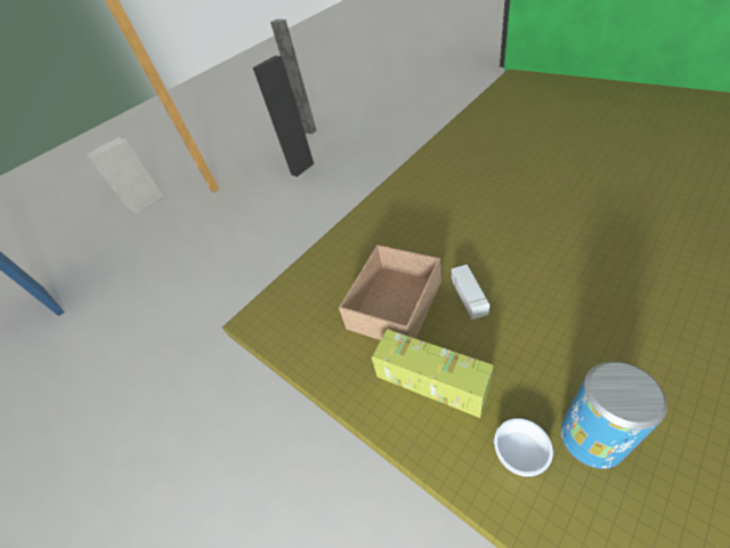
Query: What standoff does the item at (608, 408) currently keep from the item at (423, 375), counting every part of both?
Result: 8.7 cm
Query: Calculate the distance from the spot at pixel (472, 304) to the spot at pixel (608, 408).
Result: 23.6 cm
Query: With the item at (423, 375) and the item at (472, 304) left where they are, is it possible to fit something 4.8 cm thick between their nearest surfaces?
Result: yep
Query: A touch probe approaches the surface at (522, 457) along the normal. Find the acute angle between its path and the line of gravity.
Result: 0 degrees
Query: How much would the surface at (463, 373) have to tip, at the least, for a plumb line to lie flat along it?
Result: 90 degrees
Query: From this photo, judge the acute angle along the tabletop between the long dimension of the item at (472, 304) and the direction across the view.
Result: 78 degrees
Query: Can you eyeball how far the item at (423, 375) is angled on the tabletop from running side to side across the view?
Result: 28 degrees
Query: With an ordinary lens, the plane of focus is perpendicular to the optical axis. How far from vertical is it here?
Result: 47 degrees
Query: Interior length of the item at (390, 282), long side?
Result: 13.1 cm
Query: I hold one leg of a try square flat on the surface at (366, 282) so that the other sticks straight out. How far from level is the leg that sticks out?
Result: 1 degree
